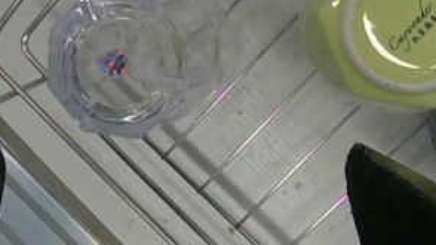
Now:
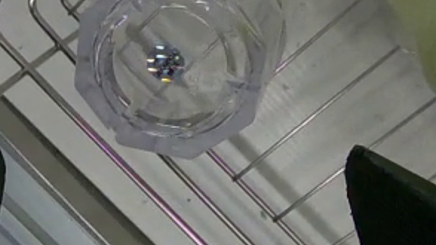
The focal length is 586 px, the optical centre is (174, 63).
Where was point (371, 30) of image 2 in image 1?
[303, 55]
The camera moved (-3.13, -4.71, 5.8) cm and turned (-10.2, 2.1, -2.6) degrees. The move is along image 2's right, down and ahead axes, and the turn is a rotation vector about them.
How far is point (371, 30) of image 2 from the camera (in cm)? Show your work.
Same point in image 1: (303, 55)
Lens distortion: small
Without the rotation = (303, 55) rotated by (10.2, -2.1, 2.6) degrees = (285, -45)
Parallax in x = 285 - 371 = -86 px
Pixels from centre = 285 - 174 = 111 px
Depth = (focal length * move right - pixels from centre * move ahead) / parallax = (586 * (-3.13) - 111 * 5.8) / (-86) = (-1834.18 - 643.8) / (-86) = -2477.98 / (-86) = 28.8 cm
